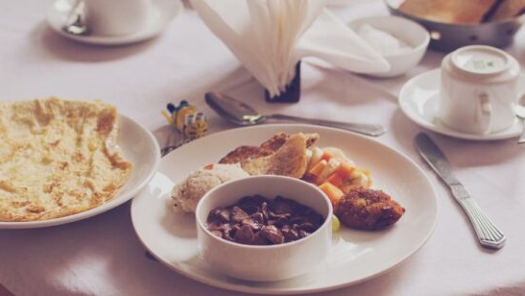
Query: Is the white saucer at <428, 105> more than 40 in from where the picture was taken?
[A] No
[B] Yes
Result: B
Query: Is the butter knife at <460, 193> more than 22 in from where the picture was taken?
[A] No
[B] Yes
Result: B
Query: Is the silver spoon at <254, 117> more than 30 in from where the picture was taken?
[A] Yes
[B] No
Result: A
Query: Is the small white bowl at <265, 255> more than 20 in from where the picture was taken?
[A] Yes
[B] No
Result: A
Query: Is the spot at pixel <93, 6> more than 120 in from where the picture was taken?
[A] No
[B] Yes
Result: A
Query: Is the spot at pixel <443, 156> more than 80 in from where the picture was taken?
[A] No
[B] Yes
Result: A
